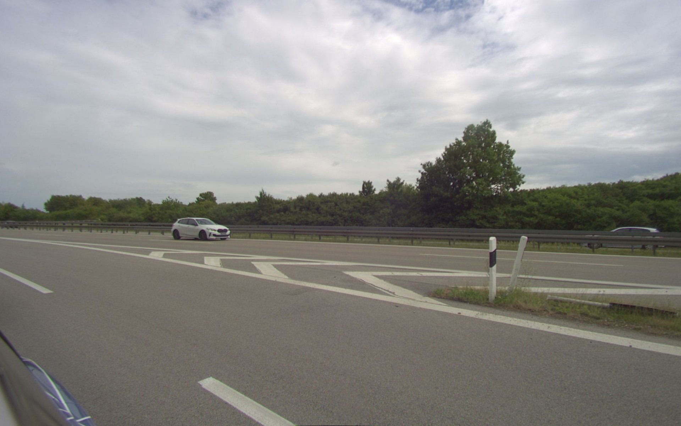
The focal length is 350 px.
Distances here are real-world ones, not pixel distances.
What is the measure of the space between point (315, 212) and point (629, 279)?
39.8 metres

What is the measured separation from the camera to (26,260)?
1264 cm

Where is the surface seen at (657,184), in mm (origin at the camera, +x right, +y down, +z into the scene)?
(28999, -2390, 31879)

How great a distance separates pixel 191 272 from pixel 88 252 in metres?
9.15

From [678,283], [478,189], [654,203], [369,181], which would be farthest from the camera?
[369,181]

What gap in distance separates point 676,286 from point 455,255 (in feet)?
23.0

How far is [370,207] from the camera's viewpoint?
43.3 meters

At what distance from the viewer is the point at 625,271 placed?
9.34 meters

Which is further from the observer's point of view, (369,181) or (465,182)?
(369,181)

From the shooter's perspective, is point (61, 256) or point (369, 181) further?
point (369, 181)

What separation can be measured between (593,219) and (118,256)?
1335 inches

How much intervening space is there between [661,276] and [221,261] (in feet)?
39.5

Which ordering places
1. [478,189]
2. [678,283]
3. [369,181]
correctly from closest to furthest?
[678,283], [478,189], [369,181]

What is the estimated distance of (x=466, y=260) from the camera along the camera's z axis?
11.9 m

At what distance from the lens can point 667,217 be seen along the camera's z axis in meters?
27.3

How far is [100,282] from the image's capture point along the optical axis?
315 inches

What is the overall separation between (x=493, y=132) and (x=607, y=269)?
30.3m

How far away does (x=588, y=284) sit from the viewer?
7.39 metres

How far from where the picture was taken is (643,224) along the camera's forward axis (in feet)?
90.3

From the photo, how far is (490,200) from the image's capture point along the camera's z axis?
39.4m

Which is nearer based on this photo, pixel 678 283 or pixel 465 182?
pixel 678 283

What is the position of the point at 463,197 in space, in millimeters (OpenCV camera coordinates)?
(13036, -1397, 35943)

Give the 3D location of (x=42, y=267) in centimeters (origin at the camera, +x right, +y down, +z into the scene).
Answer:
(-874, 162, 1056)
